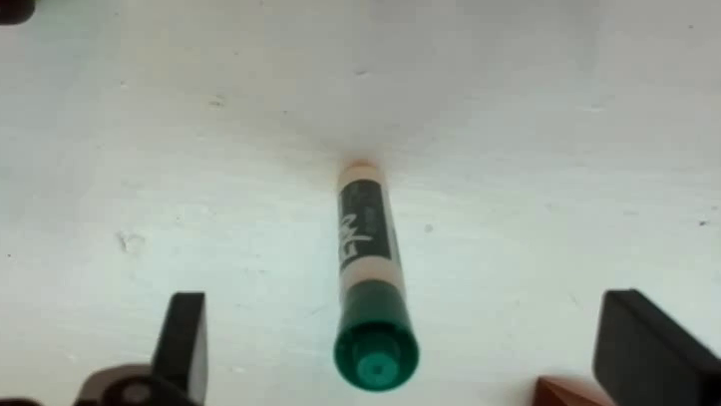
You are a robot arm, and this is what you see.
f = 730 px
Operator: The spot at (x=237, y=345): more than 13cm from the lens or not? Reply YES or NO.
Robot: YES.
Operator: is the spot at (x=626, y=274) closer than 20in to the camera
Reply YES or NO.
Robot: YES.
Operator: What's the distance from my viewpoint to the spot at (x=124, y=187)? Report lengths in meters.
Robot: 0.259m.
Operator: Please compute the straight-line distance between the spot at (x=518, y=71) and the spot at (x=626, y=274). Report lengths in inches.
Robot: 3.4in.
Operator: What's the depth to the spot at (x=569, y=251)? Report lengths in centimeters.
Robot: 27.4cm.
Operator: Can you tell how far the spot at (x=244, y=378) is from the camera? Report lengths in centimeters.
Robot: 28.7cm.
